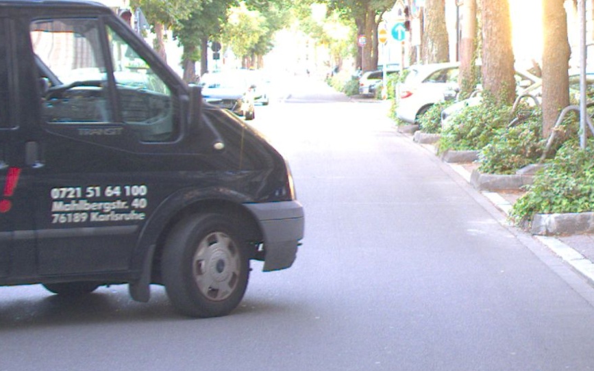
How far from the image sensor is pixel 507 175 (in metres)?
28.6

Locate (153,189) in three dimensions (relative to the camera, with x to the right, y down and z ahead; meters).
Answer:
(-0.85, 0.03, 14.00)

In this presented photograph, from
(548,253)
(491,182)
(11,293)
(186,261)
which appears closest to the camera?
(11,293)

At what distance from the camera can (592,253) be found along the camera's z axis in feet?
64.1

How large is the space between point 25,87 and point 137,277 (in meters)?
1.39

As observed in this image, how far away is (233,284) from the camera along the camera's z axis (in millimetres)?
14223

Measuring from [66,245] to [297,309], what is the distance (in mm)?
2089

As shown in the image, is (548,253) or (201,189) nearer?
(201,189)

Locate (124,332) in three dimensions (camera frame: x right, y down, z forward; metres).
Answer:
(-1.01, 0.86, 13.86)

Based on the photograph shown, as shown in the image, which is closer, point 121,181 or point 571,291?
point 121,181

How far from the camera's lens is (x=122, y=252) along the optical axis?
13887 millimetres

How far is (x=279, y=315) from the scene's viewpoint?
14.8 meters

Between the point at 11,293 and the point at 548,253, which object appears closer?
the point at 11,293

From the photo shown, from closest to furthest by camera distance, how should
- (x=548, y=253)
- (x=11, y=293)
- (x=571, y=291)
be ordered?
(x=11, y=293) → (x=571, y=291) → (x=548, y=253)

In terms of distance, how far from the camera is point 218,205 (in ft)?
46.3

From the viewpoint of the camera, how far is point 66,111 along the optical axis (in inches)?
535

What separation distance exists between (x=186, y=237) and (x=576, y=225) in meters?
7.04

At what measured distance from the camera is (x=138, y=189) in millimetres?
13886

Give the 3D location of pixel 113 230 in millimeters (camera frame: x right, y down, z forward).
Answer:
(-1073, 258, 13796)

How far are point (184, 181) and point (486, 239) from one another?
721cm

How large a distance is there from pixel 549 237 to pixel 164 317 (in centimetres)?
728

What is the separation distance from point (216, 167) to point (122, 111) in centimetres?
68

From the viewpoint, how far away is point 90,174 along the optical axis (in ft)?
45.2
